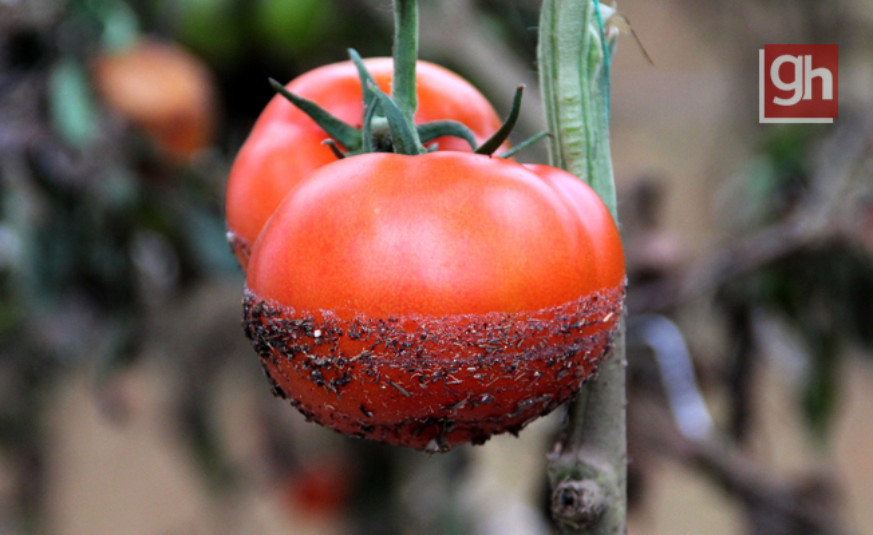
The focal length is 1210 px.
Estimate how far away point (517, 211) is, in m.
0.25
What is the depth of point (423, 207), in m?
0.25
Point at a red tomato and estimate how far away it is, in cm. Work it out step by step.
Location: (433, 294)
Opposite edges: (248, 313), (623, 276)
Size in the image = √((623 − 248)² + (313 − 276)²) = 377 px
True size ≈ 7.8 cm
Depth = focal length × true size ÷ size in the image = 1210 × 7.8 ÷ 377 = 25.0 cm
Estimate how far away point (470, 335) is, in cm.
24.4
